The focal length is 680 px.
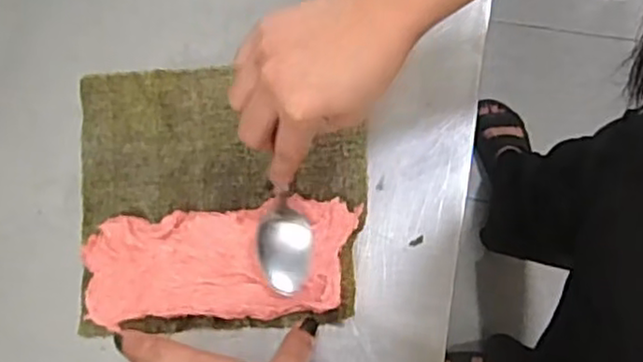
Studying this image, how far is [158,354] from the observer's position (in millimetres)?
420

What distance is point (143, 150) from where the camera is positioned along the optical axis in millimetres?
500

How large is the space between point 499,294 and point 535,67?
1.514ft

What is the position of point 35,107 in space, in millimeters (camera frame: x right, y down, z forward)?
(-217, -56, 529)

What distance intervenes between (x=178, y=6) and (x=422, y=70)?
0.20 m

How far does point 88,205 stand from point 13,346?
0.10m

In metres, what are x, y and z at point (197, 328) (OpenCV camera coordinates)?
(-0.082, 0.098, 0.460)

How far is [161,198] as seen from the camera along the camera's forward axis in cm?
49.0

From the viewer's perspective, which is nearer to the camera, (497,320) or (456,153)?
(456,153)

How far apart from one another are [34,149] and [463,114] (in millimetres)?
318

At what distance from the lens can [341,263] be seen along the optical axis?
1.471 ft

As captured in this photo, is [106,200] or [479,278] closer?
[106,200]

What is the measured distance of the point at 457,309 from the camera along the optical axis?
121.6 cm

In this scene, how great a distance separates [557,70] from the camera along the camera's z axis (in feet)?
4.43

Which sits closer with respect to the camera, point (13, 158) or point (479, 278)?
point (13, 158)

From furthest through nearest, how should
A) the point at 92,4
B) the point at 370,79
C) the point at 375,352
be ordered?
the point at 92,4
the point at 375,352
the point at 370,79

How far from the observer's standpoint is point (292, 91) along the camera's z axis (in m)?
0.36

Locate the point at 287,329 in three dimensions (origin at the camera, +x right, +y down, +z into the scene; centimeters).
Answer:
(-2.2, 9.8, 45.3)

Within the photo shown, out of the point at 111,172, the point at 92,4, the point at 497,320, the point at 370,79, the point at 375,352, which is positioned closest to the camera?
the point at 370,79

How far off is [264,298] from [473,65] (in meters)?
0.23

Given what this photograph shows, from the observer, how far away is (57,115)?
20.59 inches

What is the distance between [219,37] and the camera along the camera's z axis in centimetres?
52.6

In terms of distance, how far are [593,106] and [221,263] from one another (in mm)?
1083
